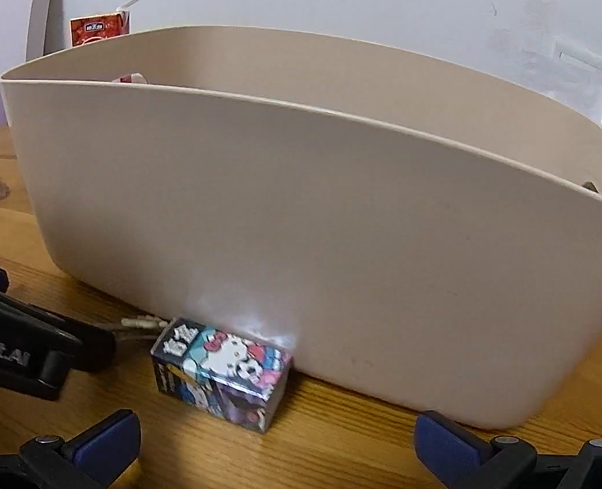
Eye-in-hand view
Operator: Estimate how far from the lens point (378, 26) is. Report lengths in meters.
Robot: It's 0.531m away.
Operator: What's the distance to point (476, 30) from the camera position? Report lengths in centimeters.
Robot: 49.3cm.
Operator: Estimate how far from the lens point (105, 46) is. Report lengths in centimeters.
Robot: Estimated at 23.5cm.
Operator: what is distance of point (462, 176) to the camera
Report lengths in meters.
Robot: Roughly 0.101m.
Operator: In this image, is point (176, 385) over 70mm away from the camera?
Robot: yes
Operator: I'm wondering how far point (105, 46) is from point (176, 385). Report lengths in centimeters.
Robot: I get 21.5cm.
